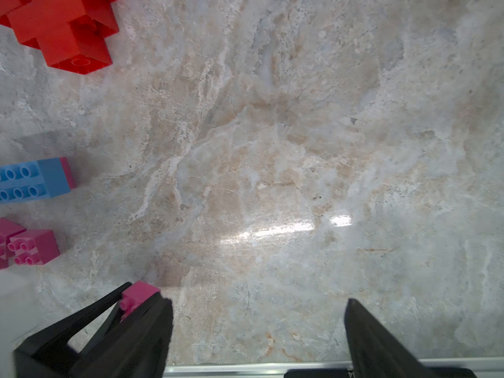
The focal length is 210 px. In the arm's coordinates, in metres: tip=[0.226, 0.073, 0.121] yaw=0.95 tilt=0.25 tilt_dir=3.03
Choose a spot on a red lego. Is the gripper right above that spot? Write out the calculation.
Red lego: at (34, 247)
Where the gripper would land: (278, 215)
Gap right in the image ≈ -0.263 m
Gap up in the image ≈ -0.044 m
Image right, in the arm's axes = (cos(yaw), sin(yaw)) = (cos(0.95), sin(0.95)) = (0.582, 0.813)
Image up, in the arm's axes = (-sin(yaw), cos(yaw)) = (-0.813, 0.582)
Move = gap right × image right + gap up × image up = -0.263 × (0.582, 0.813) + (-0.044) × (-0.813, 0.582) = (-0.117, -0.239) m
New position = tip + move = (0.226, 0.073) + (-0.117, -0.239) = (0.109, -0.166) m
Length of the move = √((-0.117)² + (-0.239)²) = 0.266 m
Lined up (within 0.02 m)? 0.266 ≥ 0.02, so no
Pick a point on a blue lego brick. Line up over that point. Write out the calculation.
Blue lego brick: at (32, 180)
Where the gripper would land: (278, 215)
Gap right in the image ≈ -0.213 m
Gap up in the image ≈ 0.032 m
Image right, in the arm's axes = (cos(yaw), sin(yaw)) = (cos(0.95), sin(0.95)) = (0.582, 0.813)
Image up, in the arm's axes = (-sin(yaw), cos(yaw)) = (-0.813, 0.582)
Move = gap right × image right + gap up × image up = -0.213 × (0.582, 0.813) + 0.032 × (-0.813, 0.582) = (-0.150, -0.155) m
New position = tip + move = (0.226, 0.073) + (-0.150, -0.155) = (0.076, -0.082) m
Length of the move = √((-0.150)² + (-0.155)²) = 0.216 m
Lined up to begin with (within 0.02 m)? 0.216 ≥ 0.02, so no
